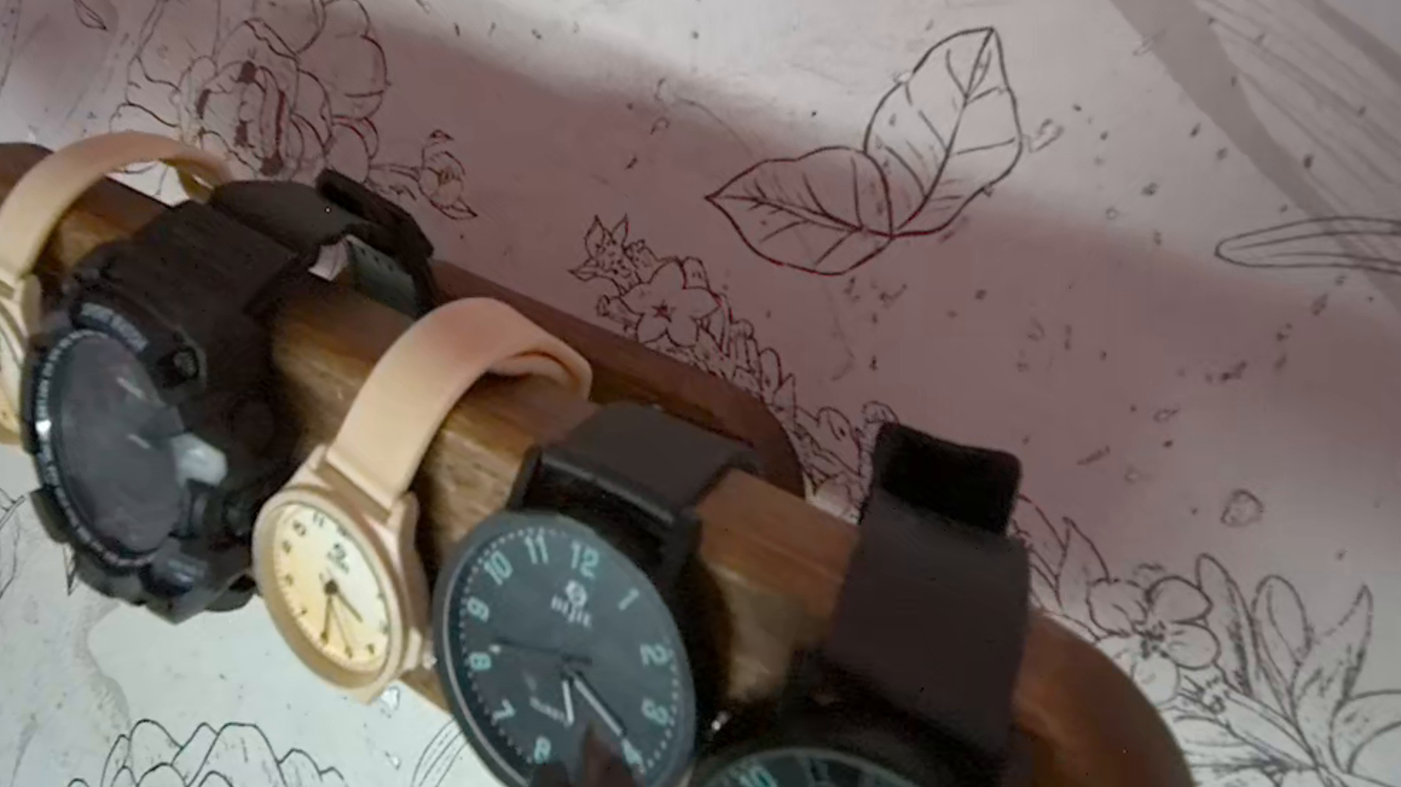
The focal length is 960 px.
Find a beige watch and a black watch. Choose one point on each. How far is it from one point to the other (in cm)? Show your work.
Beige watch: at (338, 525), depth ~ 14.2 cm
Black watch: at (158, 443), depth ~ 15.0 cm
Difference across the image ~ 3.1 cm
Depth difference = 15.0 - 14.2 = 0.8 cm
Straight-line distance = sqrt(difference across the image**2 + depth difference**2) = sqrt(3.1**2 + 0.8**2) = 3.2 cm
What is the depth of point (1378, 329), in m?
0.16
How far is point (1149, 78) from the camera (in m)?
0.18
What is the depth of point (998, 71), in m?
0.19
